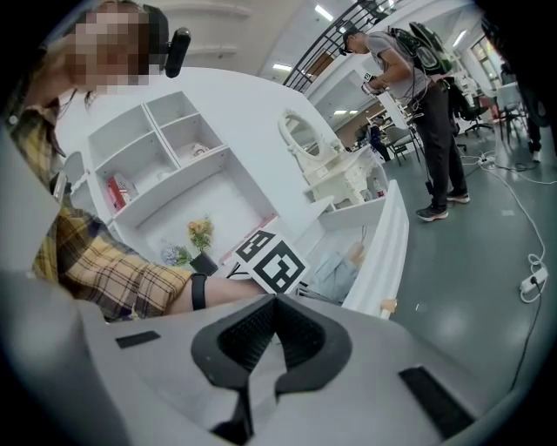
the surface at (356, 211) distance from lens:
37.8 cm.
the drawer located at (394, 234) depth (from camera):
18.9 cm.
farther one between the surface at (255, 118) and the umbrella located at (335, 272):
The surface at (255, 118).
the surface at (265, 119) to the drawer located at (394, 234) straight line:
144.1 cm.
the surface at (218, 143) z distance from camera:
64.5 cm.
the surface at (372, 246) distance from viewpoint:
16.2 cm.
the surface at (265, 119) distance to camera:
108.4 cm.
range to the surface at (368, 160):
108.3 cm.
